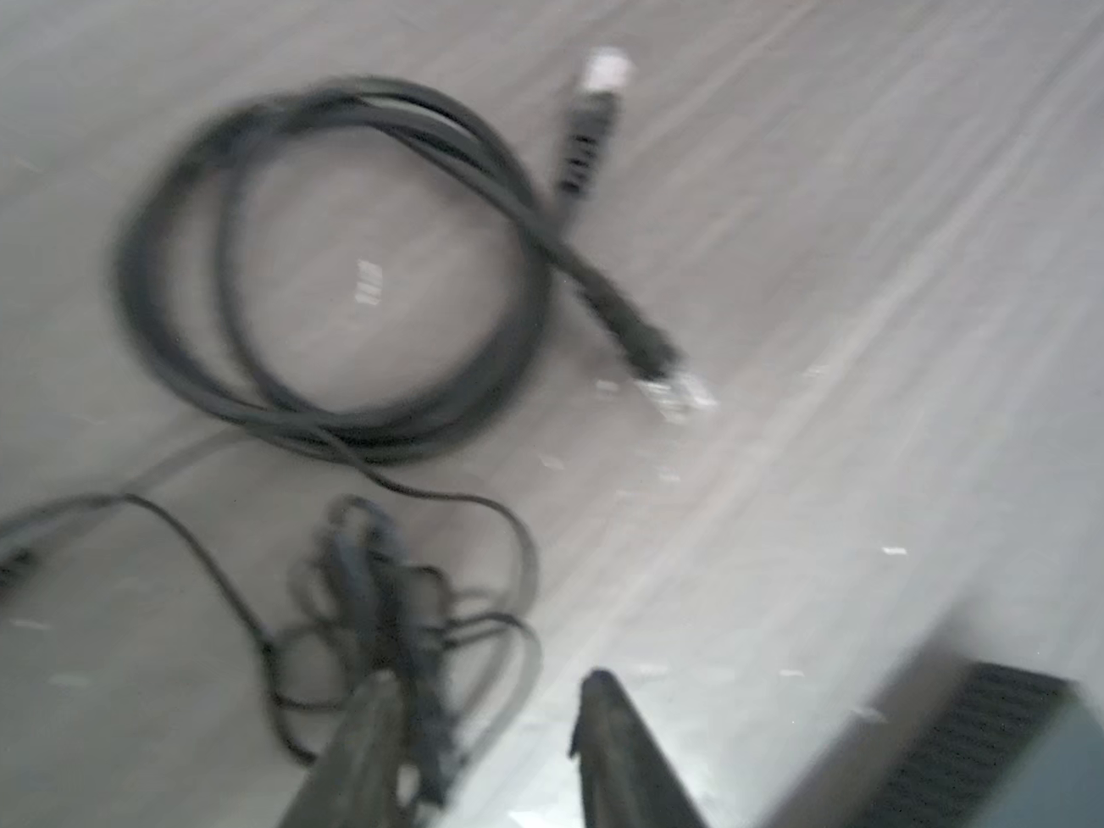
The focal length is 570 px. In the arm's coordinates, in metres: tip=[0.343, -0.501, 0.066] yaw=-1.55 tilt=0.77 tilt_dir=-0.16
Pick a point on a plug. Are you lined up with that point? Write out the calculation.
Plug: pixel (676, 395)
Spot straight below the gripper: (445, 666)
Gap right in the image ≈ 0.063 m
Gap up in the image ≈ 0.064 m
Image right, in the arm's axes = (cos(yaw), sin(yaw)) = (cos(-1.55), sin(-1.55)) = (0.021, -1.000)
Image up, in the arm's axes = (-sin(yaw), cos(yaw)) = (1.000, 0.021)
Move = gap right × image right + gap up × image up = 0.063 × (0.021, -1.000) + 0.064 × (1.000, 0.021) = (0.065, -0.062) m
New position = tip + move = (0.343, -0.501) + (0.065, -0.062) = (0.408, -0.563) m
Length of the move = √(0.065² + (-0.062)²) = 0.090 m
Lined up (within 0.02 m)? 0.090 ≥ 0.02, so no
